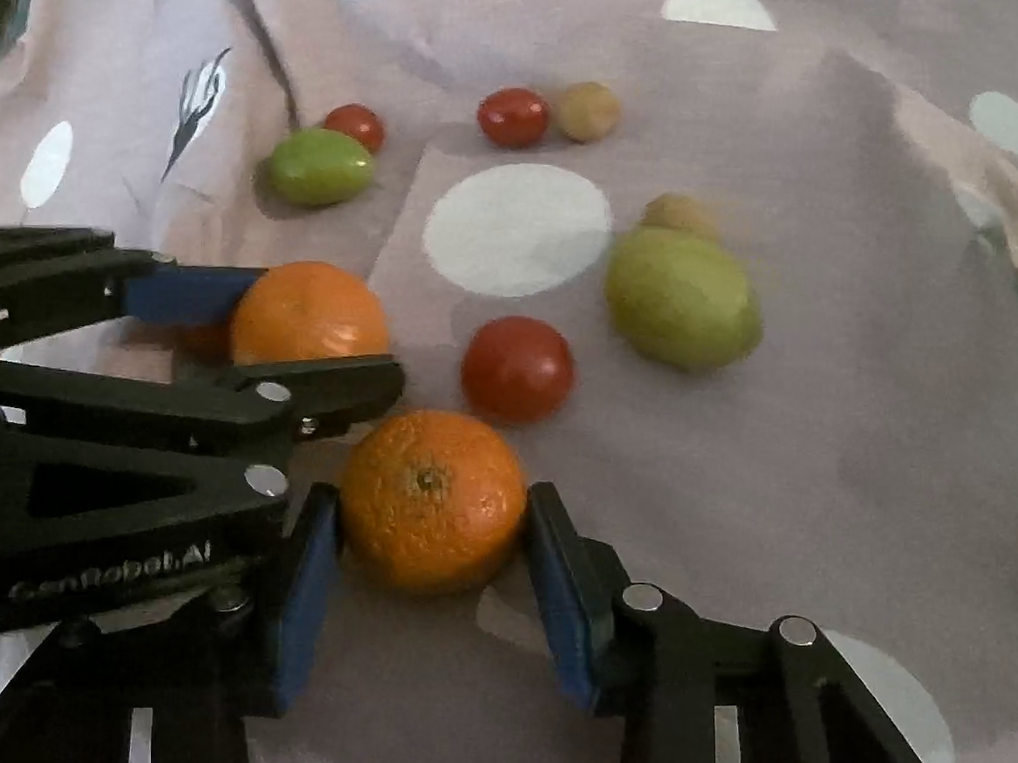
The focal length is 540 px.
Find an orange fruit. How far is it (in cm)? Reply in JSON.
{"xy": [433, 493], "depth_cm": 10.1}
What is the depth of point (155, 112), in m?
0.260
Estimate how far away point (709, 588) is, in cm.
9.8
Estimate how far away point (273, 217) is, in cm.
21.7
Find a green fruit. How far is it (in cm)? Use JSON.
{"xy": [680, 297], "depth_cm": 12.2}
